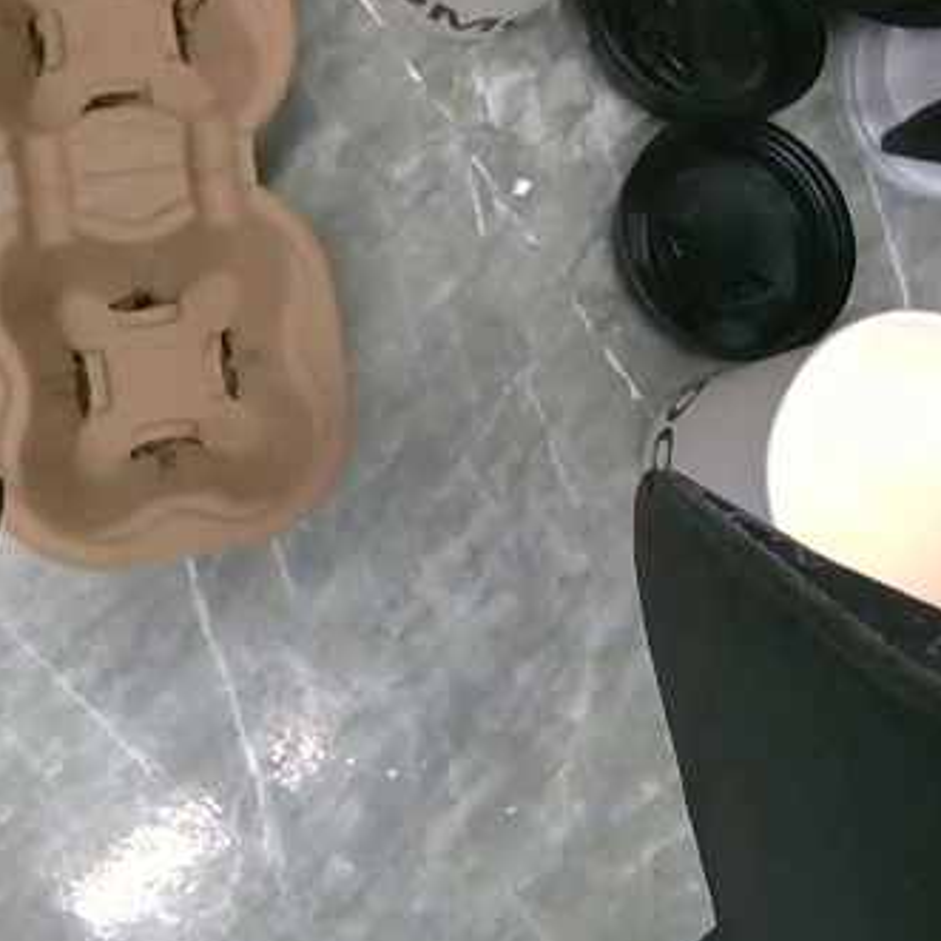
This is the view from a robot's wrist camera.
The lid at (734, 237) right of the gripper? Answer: yes
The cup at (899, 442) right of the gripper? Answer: yes
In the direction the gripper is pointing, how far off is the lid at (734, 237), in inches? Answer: 8.4
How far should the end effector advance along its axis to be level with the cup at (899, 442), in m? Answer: 0.099
